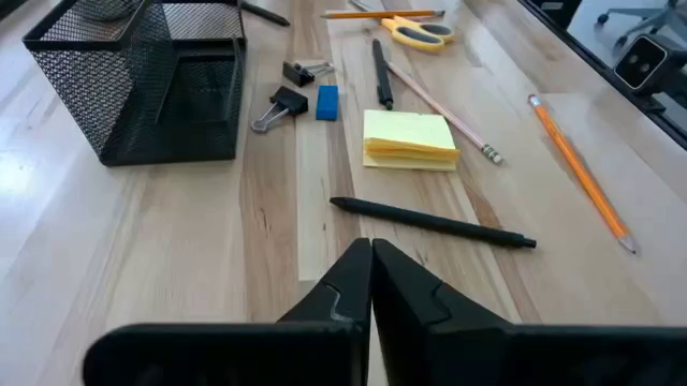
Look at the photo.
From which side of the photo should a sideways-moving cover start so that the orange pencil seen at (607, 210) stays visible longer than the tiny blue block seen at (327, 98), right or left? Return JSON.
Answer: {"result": "left"}
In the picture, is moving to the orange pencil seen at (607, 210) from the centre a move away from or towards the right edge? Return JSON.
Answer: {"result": "towards"}
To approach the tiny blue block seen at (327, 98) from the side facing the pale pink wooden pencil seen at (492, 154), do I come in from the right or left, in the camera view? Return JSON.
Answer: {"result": "right"}
